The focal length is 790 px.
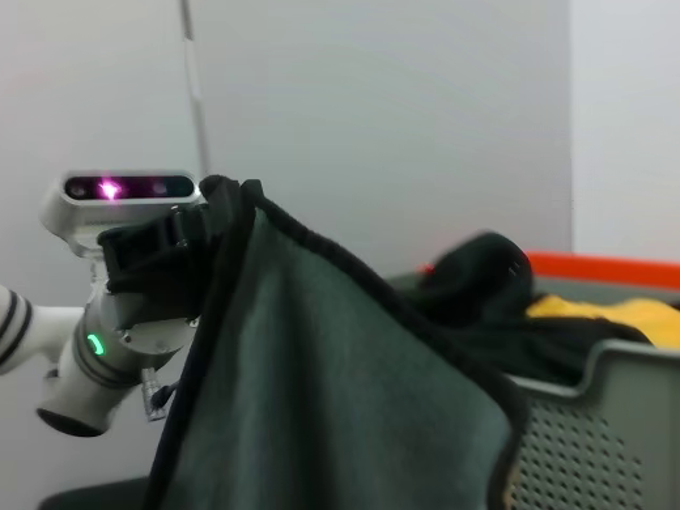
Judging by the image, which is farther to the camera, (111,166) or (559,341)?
(111,166)

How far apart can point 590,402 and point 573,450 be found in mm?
38

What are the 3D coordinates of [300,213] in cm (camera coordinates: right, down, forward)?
(-4.0, -4.2, 80.0)

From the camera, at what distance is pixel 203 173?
76.9 cm

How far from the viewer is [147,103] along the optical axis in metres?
0.748

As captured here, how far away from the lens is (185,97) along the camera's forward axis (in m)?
0.755

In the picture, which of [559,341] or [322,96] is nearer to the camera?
[559,341]

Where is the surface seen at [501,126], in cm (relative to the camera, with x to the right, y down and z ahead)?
(17.2, -13.7, 84.5)

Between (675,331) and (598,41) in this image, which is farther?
(598,41)

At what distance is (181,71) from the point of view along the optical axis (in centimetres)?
75.0

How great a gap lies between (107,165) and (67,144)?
0.128 feet

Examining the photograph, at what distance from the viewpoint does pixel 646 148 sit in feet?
2.598

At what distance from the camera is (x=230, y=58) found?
2.492 ft

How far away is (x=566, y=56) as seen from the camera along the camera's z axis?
0.856 meters

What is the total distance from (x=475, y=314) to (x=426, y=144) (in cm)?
26.4

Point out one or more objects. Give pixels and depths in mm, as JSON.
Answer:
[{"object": "dark cloth", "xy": [496, 287], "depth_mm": 627}]

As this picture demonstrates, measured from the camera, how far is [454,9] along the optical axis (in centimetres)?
81.0

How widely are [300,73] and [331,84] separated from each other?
0.107ft
